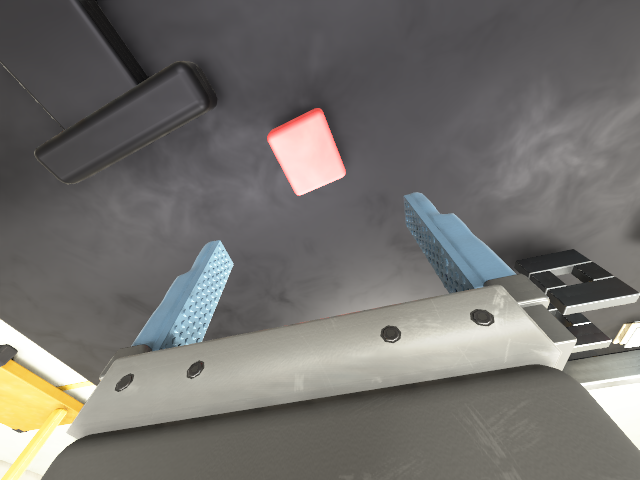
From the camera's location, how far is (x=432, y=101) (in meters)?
0.257

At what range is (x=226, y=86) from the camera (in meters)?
0.244

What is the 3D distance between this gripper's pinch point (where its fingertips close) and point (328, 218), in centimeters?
17.4

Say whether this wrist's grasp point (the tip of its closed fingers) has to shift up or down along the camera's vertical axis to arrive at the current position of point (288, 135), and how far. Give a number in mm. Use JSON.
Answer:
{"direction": "up", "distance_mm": 95}

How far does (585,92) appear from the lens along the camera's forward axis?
25.7cm

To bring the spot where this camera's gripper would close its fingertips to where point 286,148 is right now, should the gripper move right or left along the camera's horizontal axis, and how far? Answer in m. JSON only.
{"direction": "left", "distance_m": 0.028}

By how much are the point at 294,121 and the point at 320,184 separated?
0.215 feet

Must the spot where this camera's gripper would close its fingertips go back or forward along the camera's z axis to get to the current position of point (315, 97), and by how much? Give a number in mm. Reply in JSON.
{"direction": "forward", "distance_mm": 97}

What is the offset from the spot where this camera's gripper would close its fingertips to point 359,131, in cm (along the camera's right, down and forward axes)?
(4.7, -11.0, 11.6)

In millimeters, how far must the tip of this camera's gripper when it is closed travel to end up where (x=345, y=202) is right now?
169

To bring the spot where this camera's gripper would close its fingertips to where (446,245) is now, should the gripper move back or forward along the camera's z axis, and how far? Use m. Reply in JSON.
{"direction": "back", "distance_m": 0.055}

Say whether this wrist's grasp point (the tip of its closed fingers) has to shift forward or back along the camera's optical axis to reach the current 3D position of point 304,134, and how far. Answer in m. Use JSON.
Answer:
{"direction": "forward", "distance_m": 0.087}

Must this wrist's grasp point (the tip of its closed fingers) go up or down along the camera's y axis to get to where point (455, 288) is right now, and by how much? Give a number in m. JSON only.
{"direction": "down", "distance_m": 0.023}

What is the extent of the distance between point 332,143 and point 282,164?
54 millimetres

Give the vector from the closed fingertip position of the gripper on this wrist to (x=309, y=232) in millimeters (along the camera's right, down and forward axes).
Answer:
(-9, -5, 182)

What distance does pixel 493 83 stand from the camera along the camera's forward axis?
0.250 meters

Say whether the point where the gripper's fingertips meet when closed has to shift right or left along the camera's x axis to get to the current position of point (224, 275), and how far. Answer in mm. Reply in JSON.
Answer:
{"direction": "left", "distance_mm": 52}

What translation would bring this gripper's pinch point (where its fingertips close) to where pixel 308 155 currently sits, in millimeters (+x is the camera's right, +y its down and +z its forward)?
(-7, -79, 98)

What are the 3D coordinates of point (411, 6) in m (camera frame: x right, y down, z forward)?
(0.078, -0.199, 0.217)

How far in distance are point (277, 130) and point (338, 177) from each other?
7.5cm
